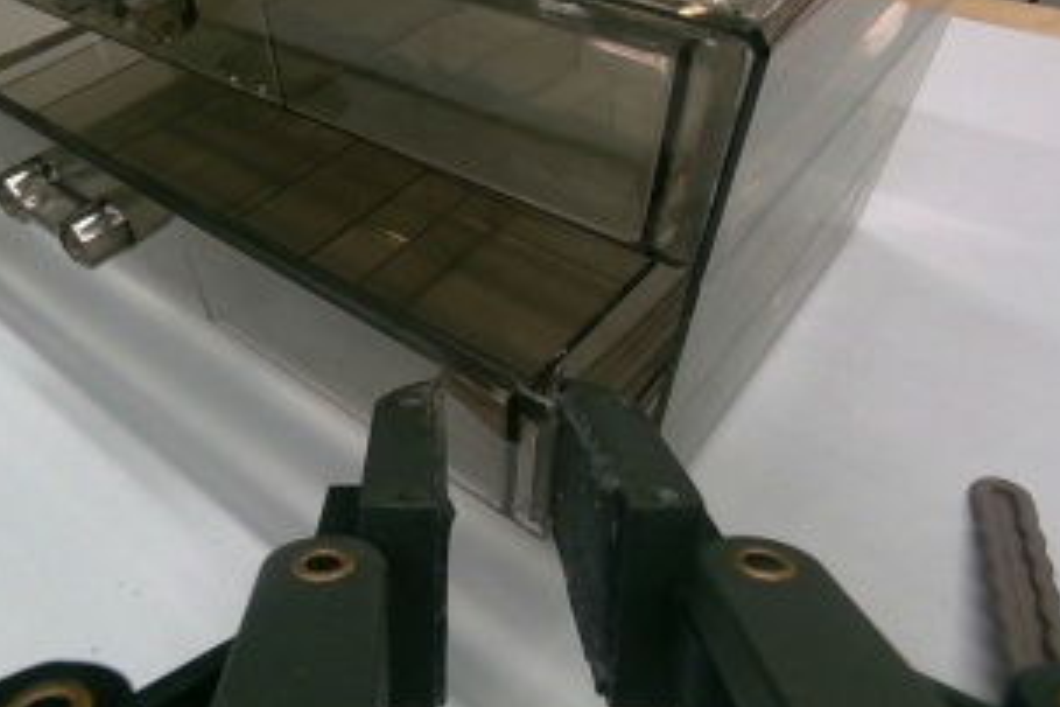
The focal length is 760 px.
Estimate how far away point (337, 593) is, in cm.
6.4
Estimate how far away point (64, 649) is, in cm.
14.8
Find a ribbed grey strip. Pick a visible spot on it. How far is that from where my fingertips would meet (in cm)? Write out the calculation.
Where the fingertips would meet: at (499, 453), depth ≈ 11.2 cm
Ribbed grey strip: at (1019, 575), depth ≈ 14.1 cm
Ahead = object depth - fingertip depth = 14.1 - 11.2 = 2.9 cm
Right of the fingertips ≈ 10.0 cm
Down from the fingertips ≈ 2.5 cm
Total distance = √(ahead² + right² + down²) = √(2.9² + 10.0² + 2.5²) = 10.7 cm
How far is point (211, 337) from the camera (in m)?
0.20
